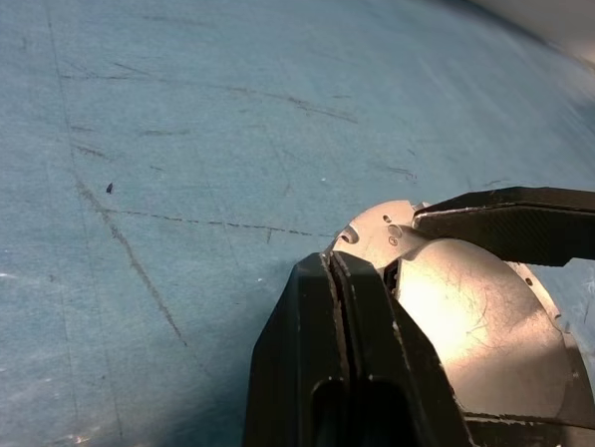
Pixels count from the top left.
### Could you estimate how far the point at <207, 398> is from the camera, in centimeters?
Depth: 10.9 cm.

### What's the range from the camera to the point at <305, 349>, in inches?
Depth: 2.5 in.

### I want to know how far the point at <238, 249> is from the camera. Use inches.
Estimated at 5.6 in.

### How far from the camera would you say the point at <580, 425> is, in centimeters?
Estimated at 8.0 cm.

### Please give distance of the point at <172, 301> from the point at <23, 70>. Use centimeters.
Best guess: 10.9 cm.

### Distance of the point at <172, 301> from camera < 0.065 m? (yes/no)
No

